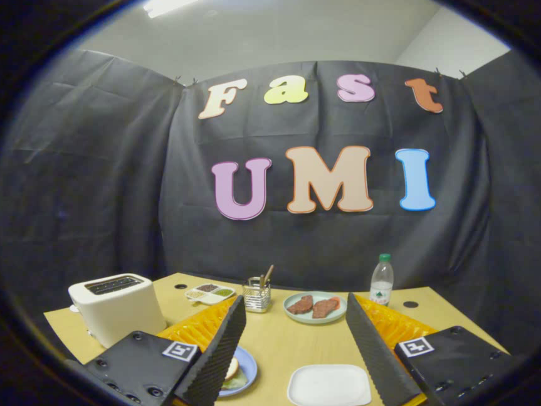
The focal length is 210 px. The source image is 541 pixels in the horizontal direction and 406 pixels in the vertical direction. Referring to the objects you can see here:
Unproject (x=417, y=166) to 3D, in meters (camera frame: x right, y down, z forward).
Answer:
(0.661, -0.209, 0.754)

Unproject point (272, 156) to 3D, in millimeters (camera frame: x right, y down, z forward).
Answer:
(5, -260, 982)

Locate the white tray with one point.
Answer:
(329,386)

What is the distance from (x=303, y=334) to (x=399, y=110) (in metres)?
1.18

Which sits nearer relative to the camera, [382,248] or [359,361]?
[359,361]

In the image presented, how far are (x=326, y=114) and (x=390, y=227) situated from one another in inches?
27.61

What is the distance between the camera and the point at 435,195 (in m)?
0.70

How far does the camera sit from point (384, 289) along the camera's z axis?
17.84 inches

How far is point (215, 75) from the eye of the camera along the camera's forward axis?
1.23 meters

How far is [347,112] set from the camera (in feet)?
2.94

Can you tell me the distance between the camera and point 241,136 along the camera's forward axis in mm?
1055

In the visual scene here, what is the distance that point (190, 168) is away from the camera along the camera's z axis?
1.11 meters

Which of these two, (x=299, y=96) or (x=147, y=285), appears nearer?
(x=147, y=285)

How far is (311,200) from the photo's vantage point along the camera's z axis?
2.951 feet

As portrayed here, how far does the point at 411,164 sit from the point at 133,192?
1381 millimetres

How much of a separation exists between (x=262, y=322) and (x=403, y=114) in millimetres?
1198

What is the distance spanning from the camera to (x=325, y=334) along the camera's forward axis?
0.42m

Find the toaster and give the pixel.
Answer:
(116, 307)

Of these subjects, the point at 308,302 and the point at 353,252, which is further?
the point at 353,252

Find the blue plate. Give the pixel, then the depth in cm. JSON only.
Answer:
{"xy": [245, 369], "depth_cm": 27.3}
